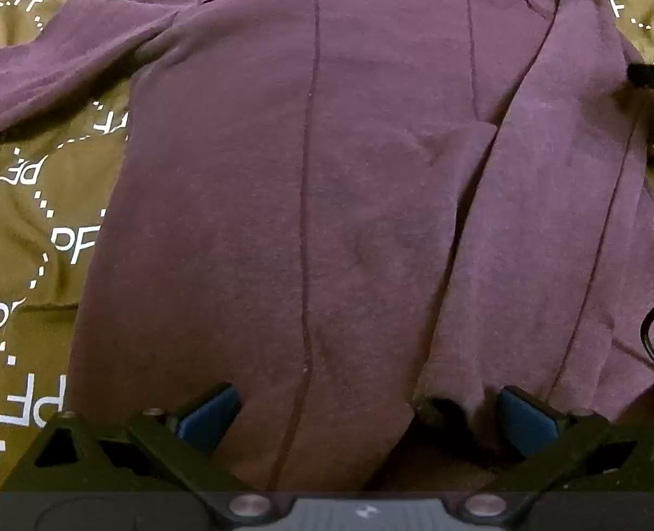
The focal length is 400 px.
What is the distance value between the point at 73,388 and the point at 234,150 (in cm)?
15.0

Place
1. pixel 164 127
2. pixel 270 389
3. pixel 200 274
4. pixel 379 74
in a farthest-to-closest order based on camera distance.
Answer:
pixel 379 74 → pixel 164 127 → pixel 200 274 → pixel 270 389

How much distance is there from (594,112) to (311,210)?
229 millimetres

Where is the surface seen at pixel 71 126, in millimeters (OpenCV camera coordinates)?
(-190, -104, 240)

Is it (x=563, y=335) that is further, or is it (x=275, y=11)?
(x=275, y=11)

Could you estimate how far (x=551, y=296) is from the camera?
171 mm

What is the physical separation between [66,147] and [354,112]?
196 mm

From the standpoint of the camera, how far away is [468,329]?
0.504ft

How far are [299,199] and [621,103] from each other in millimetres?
267

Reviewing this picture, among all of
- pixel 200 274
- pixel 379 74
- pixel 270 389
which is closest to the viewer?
pixel 270 389

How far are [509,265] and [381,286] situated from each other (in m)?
0.063

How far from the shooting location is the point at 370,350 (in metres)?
0.162

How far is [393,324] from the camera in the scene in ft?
0.549

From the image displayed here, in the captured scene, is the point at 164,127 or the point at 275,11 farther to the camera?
the point at 275,11

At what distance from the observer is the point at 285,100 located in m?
0.240

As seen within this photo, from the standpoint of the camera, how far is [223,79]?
0.804 ft

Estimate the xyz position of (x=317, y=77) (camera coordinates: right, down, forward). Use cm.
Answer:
(-0.8, -12.6, 24.9)

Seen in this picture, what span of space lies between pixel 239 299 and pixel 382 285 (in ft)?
0.210

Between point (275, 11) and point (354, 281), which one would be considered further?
point (275, 11)

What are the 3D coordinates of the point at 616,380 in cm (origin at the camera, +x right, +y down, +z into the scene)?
(13.5, 5.3, 14.7)

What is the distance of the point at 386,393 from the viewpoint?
5.93 inches

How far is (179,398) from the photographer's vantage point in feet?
0.486

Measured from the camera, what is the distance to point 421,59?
26.4 centimetres
